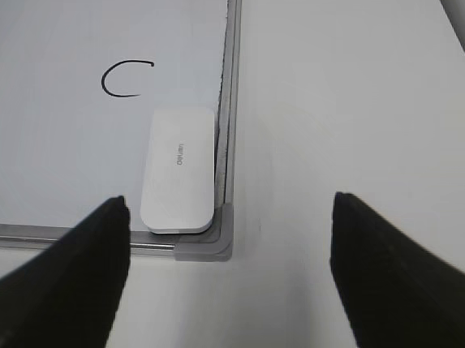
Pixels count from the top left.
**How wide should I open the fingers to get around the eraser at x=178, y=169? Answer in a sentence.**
It measures about 6.8 centimeters.

